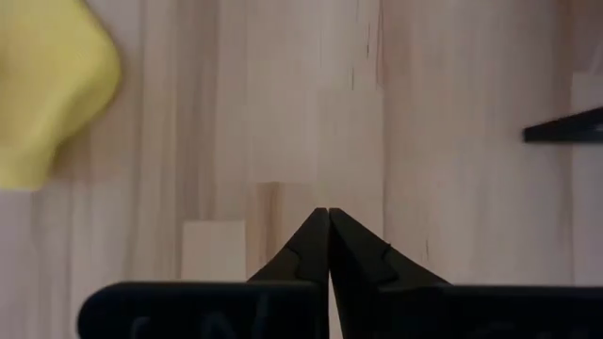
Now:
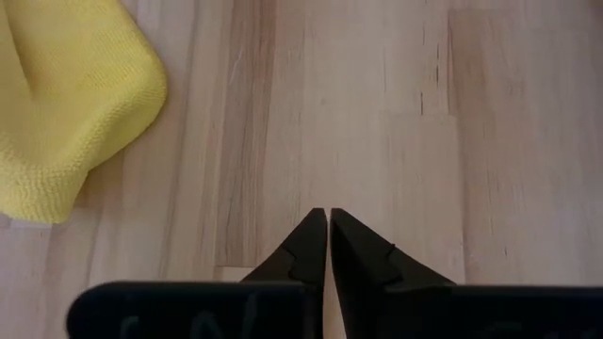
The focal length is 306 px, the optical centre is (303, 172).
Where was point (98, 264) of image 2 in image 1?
[77, 222]
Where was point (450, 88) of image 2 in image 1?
[378, 63]
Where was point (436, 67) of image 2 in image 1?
[367, 42]
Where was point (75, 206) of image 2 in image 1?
[49, 176]
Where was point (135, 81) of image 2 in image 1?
[89, 63]
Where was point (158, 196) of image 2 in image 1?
[123, 164]
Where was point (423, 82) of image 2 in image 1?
[354, 57]
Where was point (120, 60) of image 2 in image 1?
[73, 42]
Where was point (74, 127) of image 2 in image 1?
[38, 108]
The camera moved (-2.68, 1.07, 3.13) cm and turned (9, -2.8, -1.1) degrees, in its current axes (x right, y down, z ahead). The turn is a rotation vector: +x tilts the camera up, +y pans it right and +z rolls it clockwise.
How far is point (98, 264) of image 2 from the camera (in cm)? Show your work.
Match in image 1: (77, 222)
Lens distortion: small
Corrected for the turn = (77, 222) rotated by (-9, 2.8, 1.1) degrees = (90, 266)
Shift in x = 90 - 98 = -8 px, too small to triangulate
Depth ≈ 16.5 cm
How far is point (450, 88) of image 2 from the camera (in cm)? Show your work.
Match in image 1: (378, 63)
Lens distortion: small
Corrected for the turn = (378, 63) rotated by (-9, 2.8, 1.1) degrees = (392, 115)
Shift in x = 392 - 450 = -58 px
Pixels from centre = 392 - 303 = 89 px
Depth = (focal length * move right - pixels from centre * move ahead) / shift = (306 * (-2.68) - 89 * 3.13) / (-58) = (-820.08 - 278.57) / (-58) = -1098.65 / (-58) = 18.9 cm
